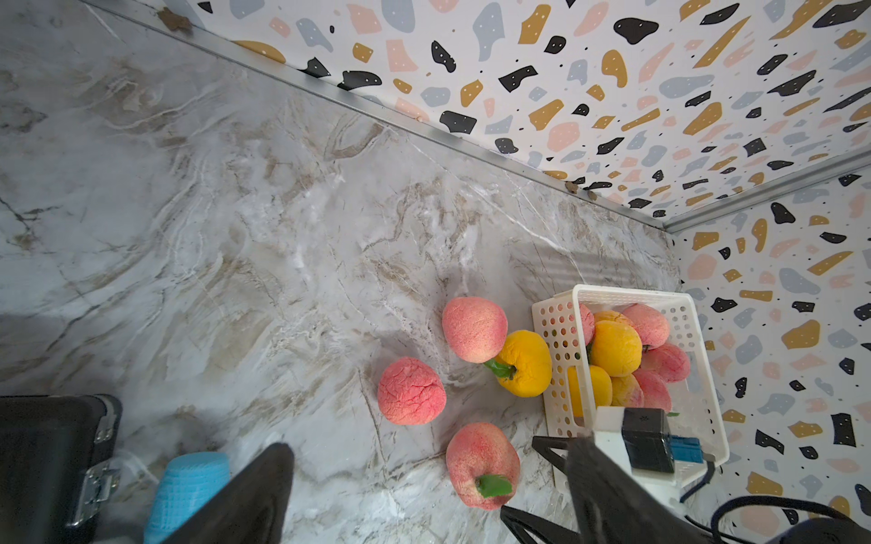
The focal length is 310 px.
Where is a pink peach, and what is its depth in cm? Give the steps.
Position in the image: (413, 399)
Edge pixels: (382, 412), (437, 375)
Apparent size = √((437 - 382)² + (412 - 375)²) = 66 px
Physical size ≈ 5.9 cm
Depth = focal length · physical size / apparent size = 310 · 5.9 / 66 = 27.7 cm
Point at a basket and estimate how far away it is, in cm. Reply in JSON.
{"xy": [697, 422], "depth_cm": 52.1}
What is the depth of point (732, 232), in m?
0.69
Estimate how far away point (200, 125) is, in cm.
28.4
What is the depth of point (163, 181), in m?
0.26
